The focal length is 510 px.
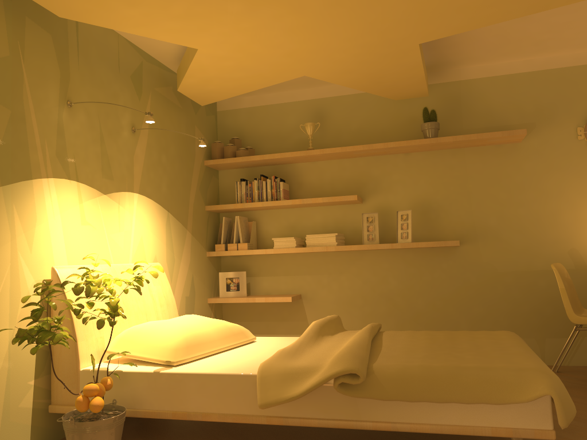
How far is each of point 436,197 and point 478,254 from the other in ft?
1.86

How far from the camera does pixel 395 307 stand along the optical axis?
4.22 m

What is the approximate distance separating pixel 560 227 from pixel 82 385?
137 inches

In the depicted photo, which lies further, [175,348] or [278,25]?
[278,25]

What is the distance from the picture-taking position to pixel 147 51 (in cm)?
363

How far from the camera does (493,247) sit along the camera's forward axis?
4042 mm

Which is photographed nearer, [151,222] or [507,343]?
[507,343]

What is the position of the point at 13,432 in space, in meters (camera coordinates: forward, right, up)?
(2.34, -1.29, -0.98)

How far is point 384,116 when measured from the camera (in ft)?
14.3

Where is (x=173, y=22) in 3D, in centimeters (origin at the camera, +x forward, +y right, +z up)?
(269, -63, 104)

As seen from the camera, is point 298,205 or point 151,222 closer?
point 151,222

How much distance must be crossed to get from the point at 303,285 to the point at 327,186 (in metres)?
0.89

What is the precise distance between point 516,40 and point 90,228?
10.5ft

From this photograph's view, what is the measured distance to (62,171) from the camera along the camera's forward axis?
2750 mm

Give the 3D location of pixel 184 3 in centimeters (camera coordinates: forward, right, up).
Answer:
(250, -54, 106)

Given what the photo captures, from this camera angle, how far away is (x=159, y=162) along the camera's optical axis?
147 inches

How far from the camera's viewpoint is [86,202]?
9.61 feet

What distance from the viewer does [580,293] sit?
385 centimetres

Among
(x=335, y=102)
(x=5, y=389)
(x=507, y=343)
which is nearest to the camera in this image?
(x=5, y=389)

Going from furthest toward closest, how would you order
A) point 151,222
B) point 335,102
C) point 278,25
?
point 335,102 → point 151,222 → point 278,25

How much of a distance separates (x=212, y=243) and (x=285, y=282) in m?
0.74

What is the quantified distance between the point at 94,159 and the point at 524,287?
3248 mm

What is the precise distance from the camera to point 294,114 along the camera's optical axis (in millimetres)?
4570
